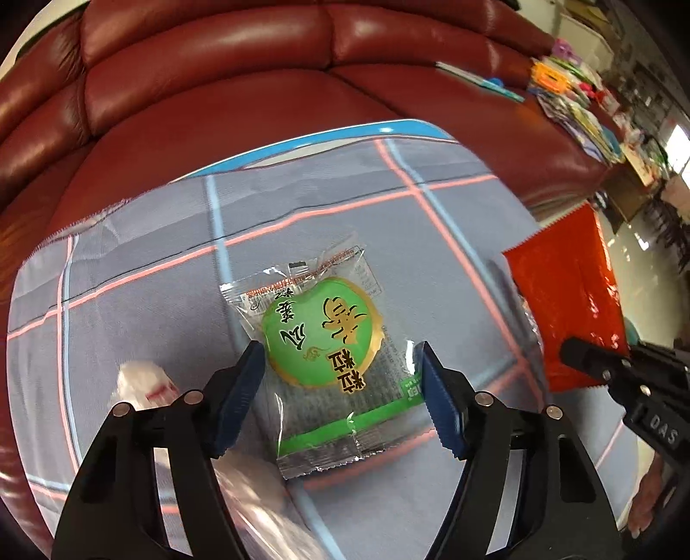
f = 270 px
**Question:** The crumpled white wrapper near (x=147, y=384) — depth?
**Answer:** Roughly 9.4 cm

**Question:** What's the distance to the grey checked cloth near (x=151, y=267) from the camera position?
**Answer:** Roughly 16.0 cm

**Question:** checking depth order, the spot at (x=226, y=160) or the spot at (x=495, y=371) nearer the camera?
**Answer:** The spot at (x=495, y=371)

**Question:** Find the distance between the spot at (x=537, y=354) and the camera.
**Answer:** Roughly 14.8 cm

